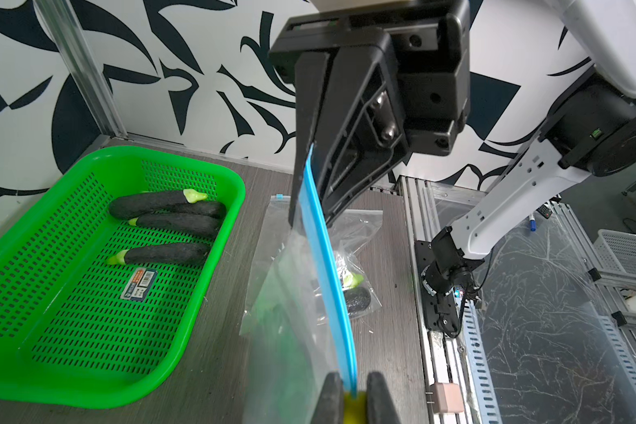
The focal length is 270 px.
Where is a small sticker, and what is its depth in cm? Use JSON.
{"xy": [143, 277], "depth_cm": 45.3}
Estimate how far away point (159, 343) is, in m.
0.411
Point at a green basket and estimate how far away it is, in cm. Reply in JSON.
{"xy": [51, 340], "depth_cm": 38.0}
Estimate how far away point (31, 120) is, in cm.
47.8
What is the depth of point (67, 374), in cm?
36.5
